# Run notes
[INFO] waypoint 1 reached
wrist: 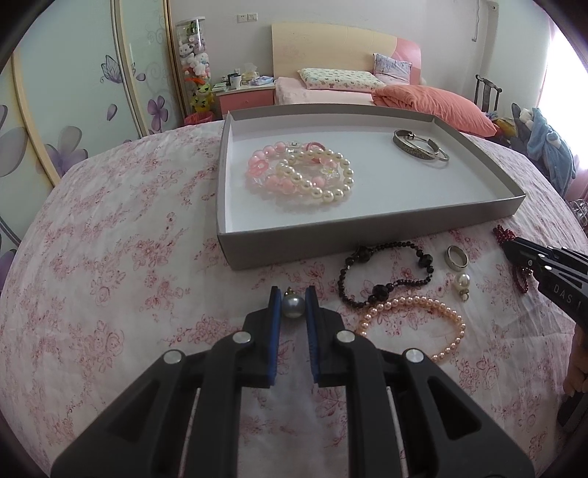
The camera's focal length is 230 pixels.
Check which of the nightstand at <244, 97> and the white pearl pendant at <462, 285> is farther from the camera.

the nightstand

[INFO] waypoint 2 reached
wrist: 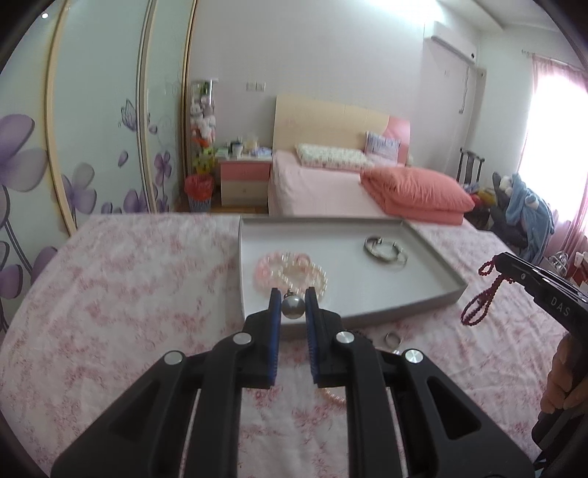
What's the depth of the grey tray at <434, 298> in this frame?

244 millimeters

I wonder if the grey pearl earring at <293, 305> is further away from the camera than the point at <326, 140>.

no

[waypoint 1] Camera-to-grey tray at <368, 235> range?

136 millimeters

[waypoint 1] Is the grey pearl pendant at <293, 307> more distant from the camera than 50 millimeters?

yes

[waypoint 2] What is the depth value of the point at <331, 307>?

265 millimeters

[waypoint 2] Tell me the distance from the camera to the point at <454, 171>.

2496 millimeters

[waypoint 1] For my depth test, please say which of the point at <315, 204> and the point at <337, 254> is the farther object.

the point at <315, 204>

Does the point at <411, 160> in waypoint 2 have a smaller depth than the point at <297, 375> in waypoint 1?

no

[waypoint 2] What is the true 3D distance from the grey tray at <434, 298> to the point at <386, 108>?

2427 millimeters

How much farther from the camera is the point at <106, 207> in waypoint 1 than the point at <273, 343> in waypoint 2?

109 millimeters

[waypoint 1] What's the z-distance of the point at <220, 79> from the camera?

1574 millimeters

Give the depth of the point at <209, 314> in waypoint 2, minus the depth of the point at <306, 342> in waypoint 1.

124 millimeters

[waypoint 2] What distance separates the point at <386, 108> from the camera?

1981 millimeters

